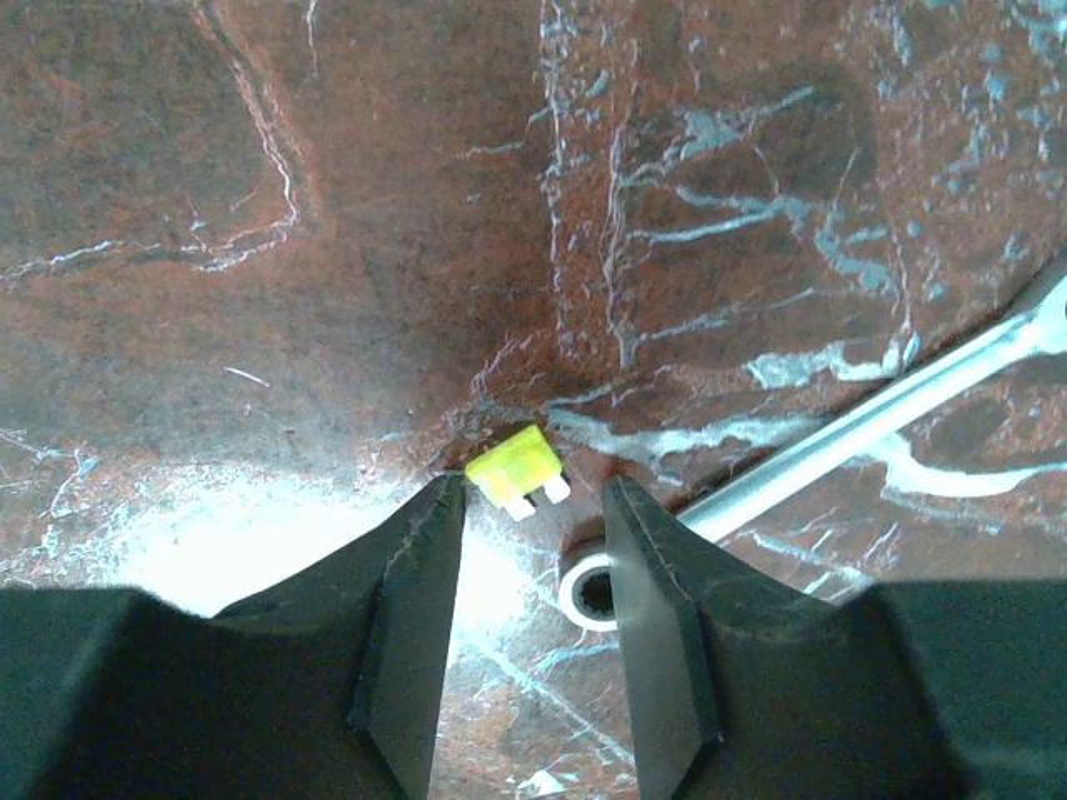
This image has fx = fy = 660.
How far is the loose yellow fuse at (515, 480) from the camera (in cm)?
15.5
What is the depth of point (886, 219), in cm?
12.8
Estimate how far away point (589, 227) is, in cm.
12.9
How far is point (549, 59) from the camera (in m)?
0.12
